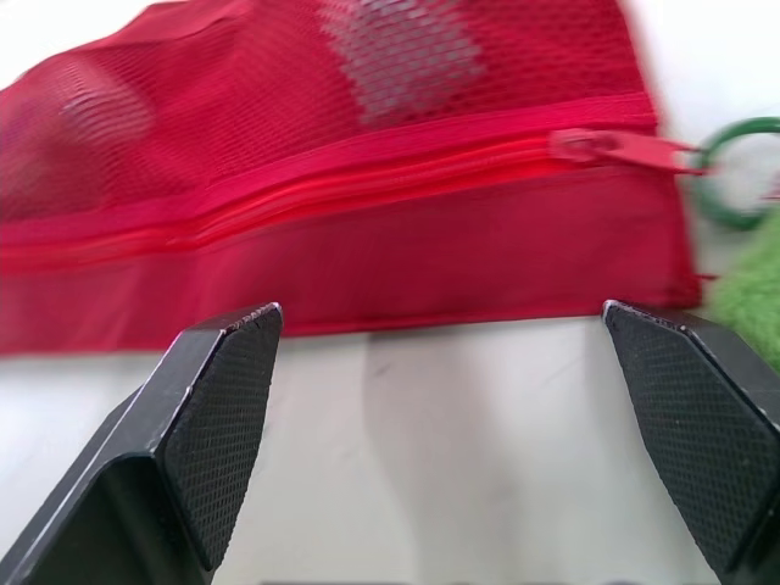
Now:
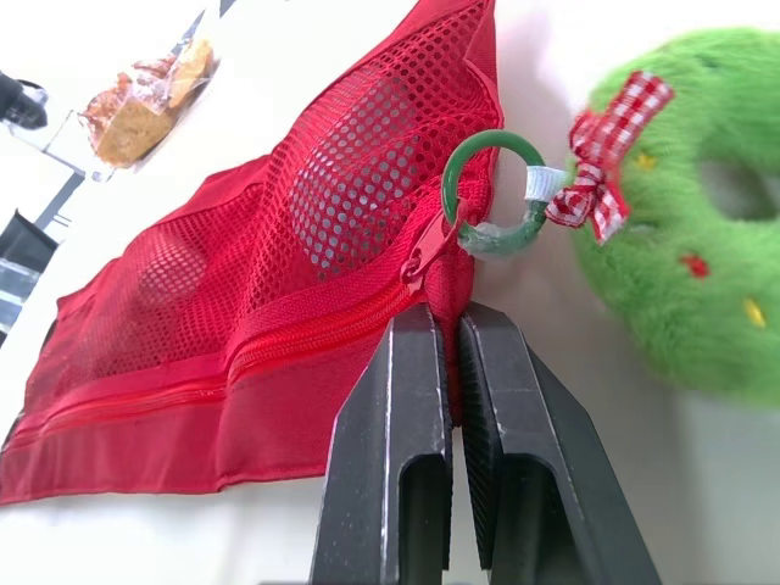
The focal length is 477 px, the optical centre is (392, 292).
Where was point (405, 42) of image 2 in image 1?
out of view
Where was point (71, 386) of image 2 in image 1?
out of view
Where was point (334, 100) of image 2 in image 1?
out of view
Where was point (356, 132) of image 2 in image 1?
out of view
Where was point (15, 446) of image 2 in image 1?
out of view
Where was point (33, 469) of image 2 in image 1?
out of view
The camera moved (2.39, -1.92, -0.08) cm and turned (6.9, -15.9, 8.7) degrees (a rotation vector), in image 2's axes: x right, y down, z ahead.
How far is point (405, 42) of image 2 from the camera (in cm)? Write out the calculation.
Same point in image 1: out of view, so can't triangulate
Depth: about 14.7 cm
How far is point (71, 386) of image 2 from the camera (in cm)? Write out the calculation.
Same point in image 1: out of view, so can't triangulate
Depth: about 23.8 cm
